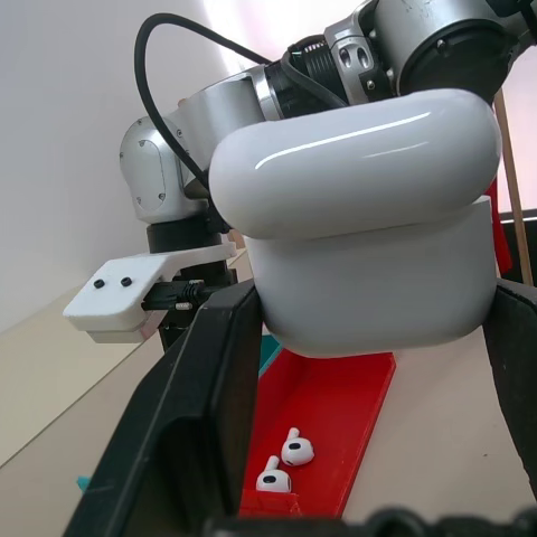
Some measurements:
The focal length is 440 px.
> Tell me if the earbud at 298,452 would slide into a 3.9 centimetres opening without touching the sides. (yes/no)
Yes
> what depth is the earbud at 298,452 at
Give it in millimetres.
242 millimetres
